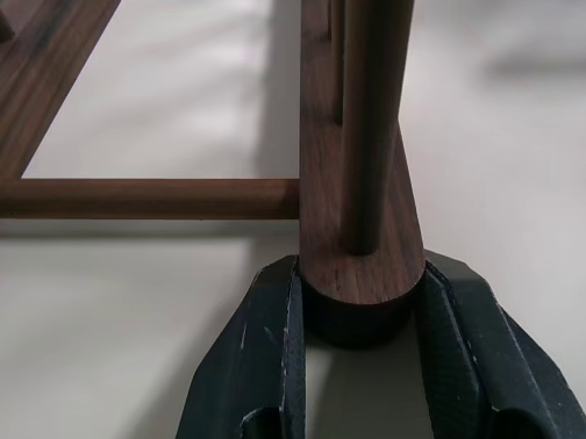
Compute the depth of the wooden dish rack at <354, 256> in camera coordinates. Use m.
0.085 m

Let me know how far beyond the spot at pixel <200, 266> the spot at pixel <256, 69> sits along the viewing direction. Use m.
0.055 m

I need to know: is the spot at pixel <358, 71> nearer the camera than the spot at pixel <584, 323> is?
Yes

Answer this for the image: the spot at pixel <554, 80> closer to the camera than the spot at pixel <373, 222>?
No

